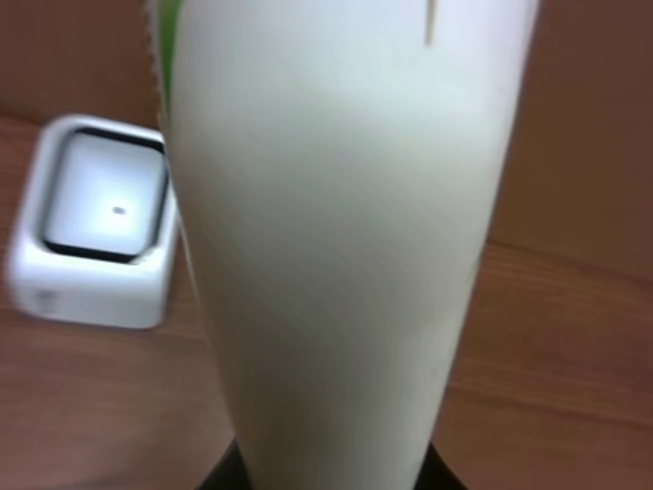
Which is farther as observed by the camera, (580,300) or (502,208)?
(580,300)

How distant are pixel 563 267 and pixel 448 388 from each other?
21.1 cm

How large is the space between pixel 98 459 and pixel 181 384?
0.07 meters

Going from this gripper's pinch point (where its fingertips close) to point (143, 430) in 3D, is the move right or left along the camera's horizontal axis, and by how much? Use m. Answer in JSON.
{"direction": "left", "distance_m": 0.122}

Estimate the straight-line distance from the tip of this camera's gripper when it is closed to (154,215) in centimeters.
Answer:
22.9

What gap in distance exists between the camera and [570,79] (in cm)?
30.2

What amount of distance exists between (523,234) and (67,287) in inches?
16.16

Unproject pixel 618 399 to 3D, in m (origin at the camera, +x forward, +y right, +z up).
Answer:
(0.415, 0.278, -0.147)

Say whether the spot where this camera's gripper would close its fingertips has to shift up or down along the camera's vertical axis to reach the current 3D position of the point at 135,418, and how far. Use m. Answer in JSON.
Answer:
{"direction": "down", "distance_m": 0.081}

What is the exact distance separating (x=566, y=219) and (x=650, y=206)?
0.07 m

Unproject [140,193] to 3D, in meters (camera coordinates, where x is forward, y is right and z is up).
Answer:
(0.287, -0.121, 0.033)

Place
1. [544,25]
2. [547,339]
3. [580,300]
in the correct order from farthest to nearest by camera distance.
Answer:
1. [580,300]
2. [547,339]
3. [544,25]

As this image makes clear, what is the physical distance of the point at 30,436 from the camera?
0.897ft

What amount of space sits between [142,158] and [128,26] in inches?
3.67

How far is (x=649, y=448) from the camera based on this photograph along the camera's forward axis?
0.40 m

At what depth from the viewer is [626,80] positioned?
299mm

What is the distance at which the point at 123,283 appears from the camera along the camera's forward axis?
0.27 meters

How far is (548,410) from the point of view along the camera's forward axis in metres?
0.39

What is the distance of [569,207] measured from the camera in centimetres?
41.5

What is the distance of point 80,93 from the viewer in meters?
0.35

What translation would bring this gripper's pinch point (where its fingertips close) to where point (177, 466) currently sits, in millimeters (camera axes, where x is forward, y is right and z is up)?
(193, -98, -110)

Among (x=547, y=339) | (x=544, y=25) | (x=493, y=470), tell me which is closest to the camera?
(x=544, y=25)

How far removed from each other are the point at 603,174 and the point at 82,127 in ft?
1.33

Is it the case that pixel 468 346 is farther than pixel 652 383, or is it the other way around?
pixel 652 383

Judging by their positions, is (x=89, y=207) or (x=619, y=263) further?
(x=619, y=263)

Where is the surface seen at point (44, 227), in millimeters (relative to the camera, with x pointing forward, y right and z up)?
(270, -173, 10)

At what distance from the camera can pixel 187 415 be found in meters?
0.30
